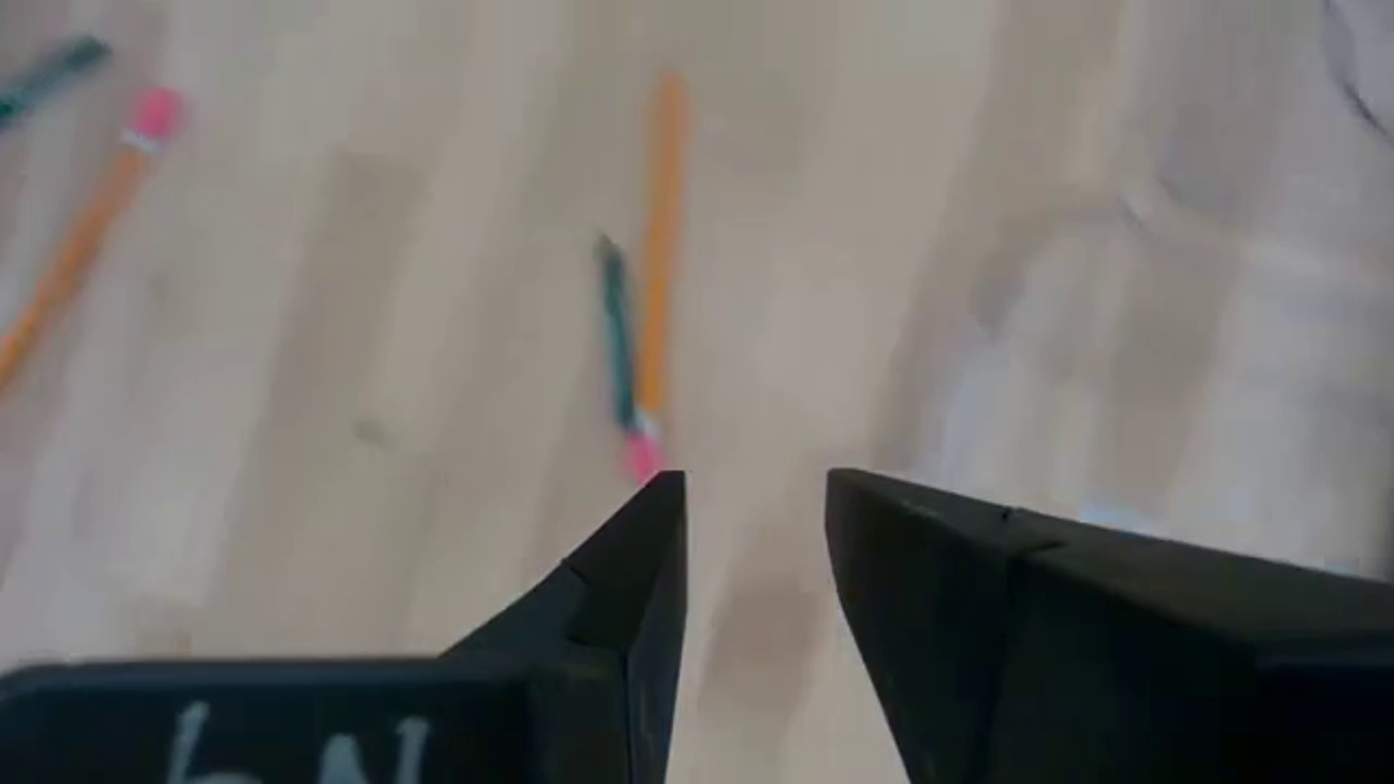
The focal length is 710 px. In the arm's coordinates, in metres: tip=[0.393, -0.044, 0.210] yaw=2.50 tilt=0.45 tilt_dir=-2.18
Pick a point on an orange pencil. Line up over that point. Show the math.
Orange pencil: pixel (153, 127)
Where the gripper would land: (723, 471)
Offset right in the picture ≈ -0.271 m
Offset up in the picture ≈ 0.161 m
Picture right, in the arm's axes = (cos(yaw), sin(yaw)) = (cos(2.50), sin(2.50)) = (-0.801, 0.598)
Picture up, in the arm's axes = (-sin(yaw), cos(yaw)) = (-0.598, -0.801)
Move = offset right · picture right + offset up · picture up = -0.271 · (-0.801, 0.598) + 0.161 · (-0.598, -0.801) = (0.121, -0.291) m
Target = tip + move = (0.393, -0.044) + (0.121, -0.291) = (0.514, -0.335) m
Distance to move = √(0.121² + (-0.291)²) = 0.315 m
Already lined up (within 0.02 m)? 0.315 ≥ 0.02, so no
